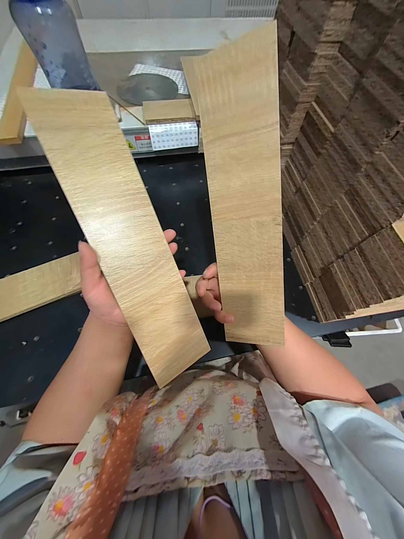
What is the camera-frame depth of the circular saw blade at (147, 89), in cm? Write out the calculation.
Edges: (117, 94), (175, 82)
Real span across the line of sight ≈ 18.2 cm
Apparent span = √((175 − 117)² + (94 − 82)²) = 59 px
Focal length ≈ 190 px
Distance from the camera = focal length × real span / apparent span = 190 × 18.2 / 59 = 58.6 cm
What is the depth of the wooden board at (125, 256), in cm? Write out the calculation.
Edges: (60, 89), (187, 367)
Real span across the line of sight ≈ 40.1 cm
Apparent span = √((187 − 60)² + (367 − 89)²) = 306 px
Distance from the camera = focal length × real span / apparent span = 190 × 40.1 / 306 = 24.9 cm
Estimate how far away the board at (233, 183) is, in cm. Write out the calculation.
Edges: (237, 38), (250, 343)
Real span across the line of sight ≈ 40.5 cm
Apparent span = √((250 − 237)² + (343 − 38)²) = 305 px
Distance from the camera = focal length × real span / apparent span = 190 × 40.5 / 305 = 25.2 cm
